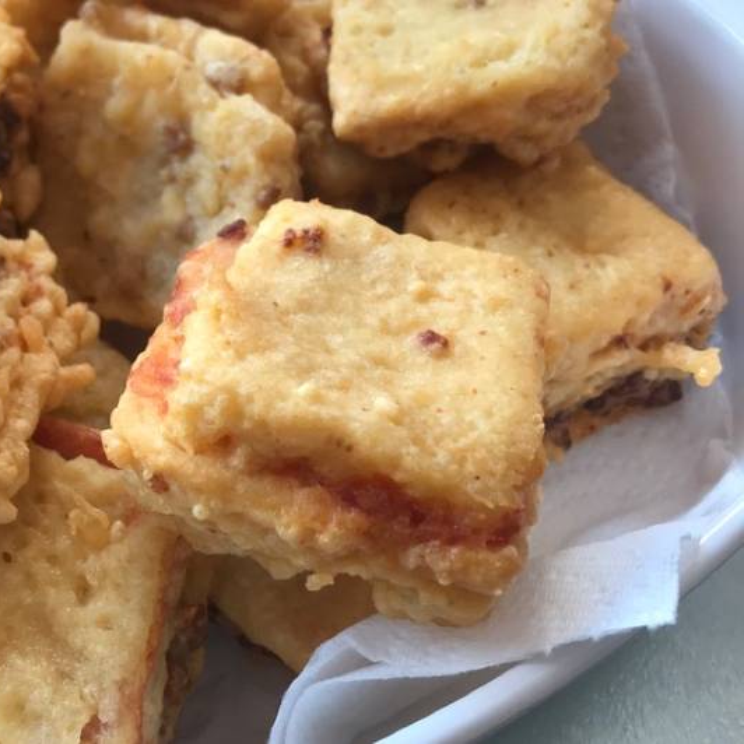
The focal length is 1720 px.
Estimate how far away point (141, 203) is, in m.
0.284
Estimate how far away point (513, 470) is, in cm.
21.4
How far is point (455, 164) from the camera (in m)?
0.272
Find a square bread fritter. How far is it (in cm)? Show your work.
Location: (347, 406)
Edges: (154, 334), (536, 485)
Size in pixels = sqrt((536 - 154)^2 + (485 - 334)^2) = 411 px
Physical size ≈ 5.2 cm
Depth = focal length * physical size / size in pixels = 1720 * 5.2 / 411 = 21.8 cm
